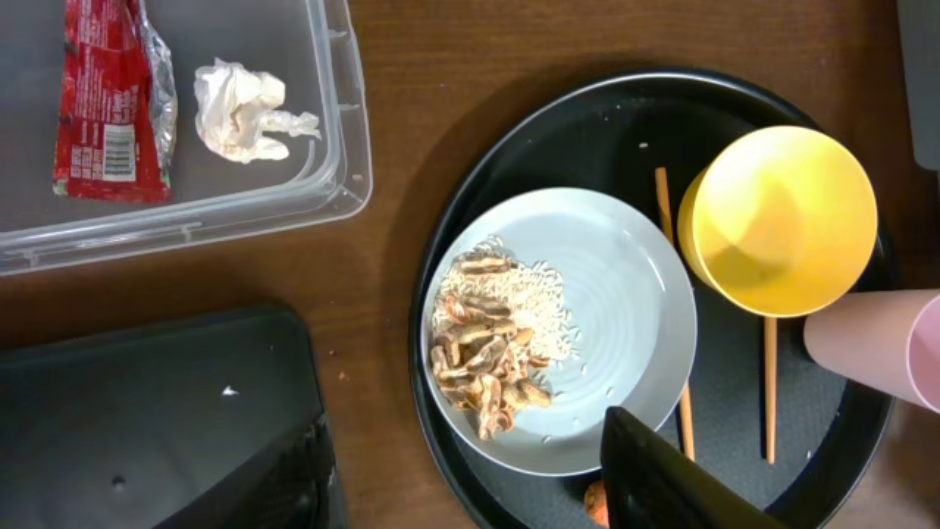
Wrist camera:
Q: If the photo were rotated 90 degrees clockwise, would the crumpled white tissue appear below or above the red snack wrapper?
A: Below
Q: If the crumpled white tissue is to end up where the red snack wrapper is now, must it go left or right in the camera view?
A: Left
